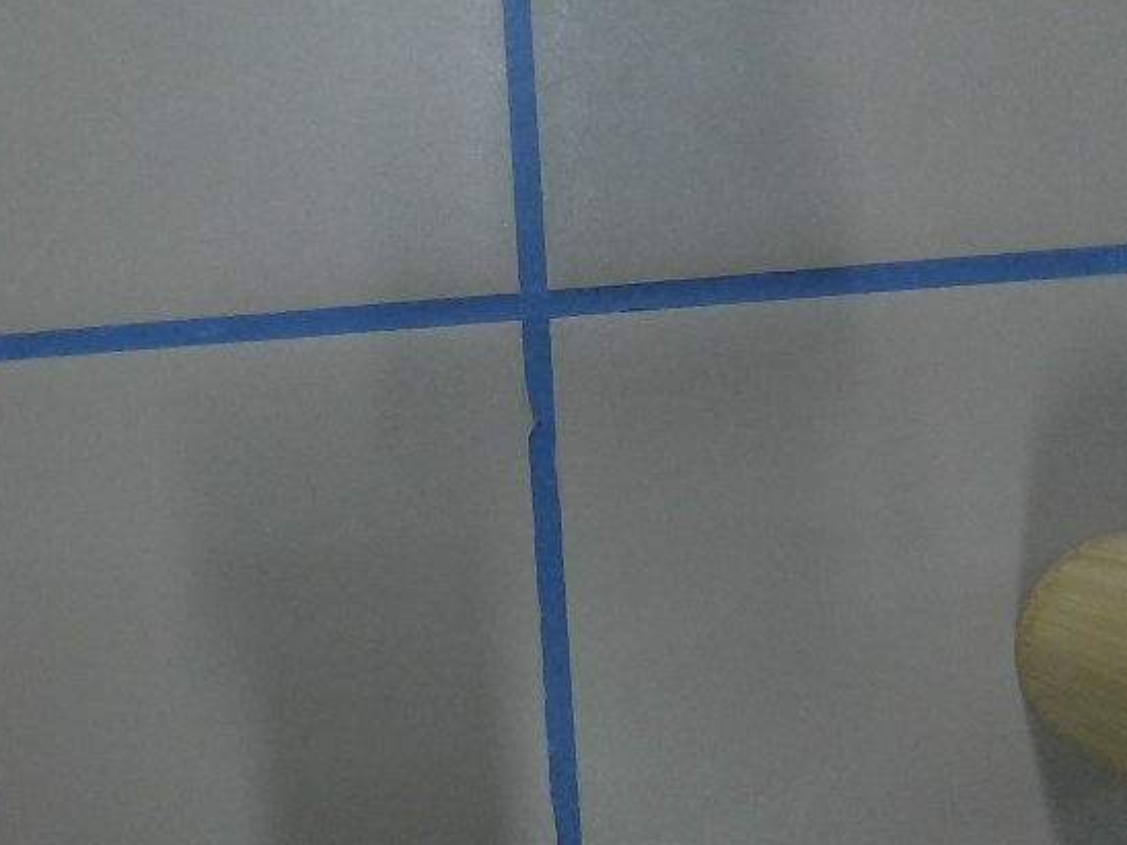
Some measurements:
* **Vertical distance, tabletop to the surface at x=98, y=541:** 0.000m.
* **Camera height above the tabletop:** 0.341m.
